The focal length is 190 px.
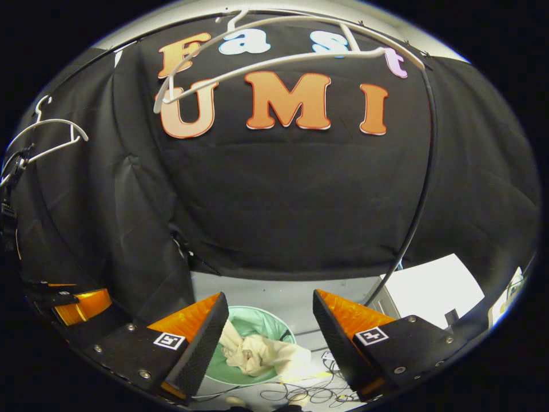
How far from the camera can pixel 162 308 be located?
755 millimetres

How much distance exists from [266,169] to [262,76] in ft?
1.622

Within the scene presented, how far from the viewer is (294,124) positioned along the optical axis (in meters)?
0.714

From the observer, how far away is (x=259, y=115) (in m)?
0.686

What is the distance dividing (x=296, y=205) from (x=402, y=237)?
0.904 metres

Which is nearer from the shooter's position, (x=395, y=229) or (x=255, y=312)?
(x=255, y=312)

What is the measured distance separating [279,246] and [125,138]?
115.2cm

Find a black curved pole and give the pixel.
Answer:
(424,190)

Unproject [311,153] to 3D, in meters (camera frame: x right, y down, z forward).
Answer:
(0.173, -0.273, 0.785)

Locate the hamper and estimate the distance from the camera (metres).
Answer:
[261, 321], 0.551 metres

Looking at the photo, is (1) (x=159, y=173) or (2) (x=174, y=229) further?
(2) (x=174, y=229)

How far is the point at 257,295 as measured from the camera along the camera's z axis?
1.090 metres

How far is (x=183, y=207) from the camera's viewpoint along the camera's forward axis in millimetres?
996

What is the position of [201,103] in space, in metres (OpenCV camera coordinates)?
(-0.317, -0.523, 0.636)

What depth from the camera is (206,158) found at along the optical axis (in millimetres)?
792

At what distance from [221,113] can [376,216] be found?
104.6cm

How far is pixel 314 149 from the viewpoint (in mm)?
776

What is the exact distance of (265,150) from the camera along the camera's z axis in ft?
2.542

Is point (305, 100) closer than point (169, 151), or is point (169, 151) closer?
point (305, 100)
